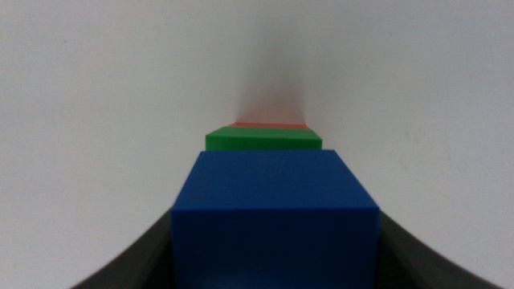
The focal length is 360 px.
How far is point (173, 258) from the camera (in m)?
0.099
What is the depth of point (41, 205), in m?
0.258
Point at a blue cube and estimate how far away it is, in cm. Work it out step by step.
Position in the image: (274, 210)
Edges: (171, 219), (379, 219)
Apparent size = 379 - 171 = 208 px
True size ~ 5.6 cm
Distance = focal length * true size / apparent size = 360 * 5.6 / 208 = 9.7 cm
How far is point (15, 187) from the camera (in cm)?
25.7
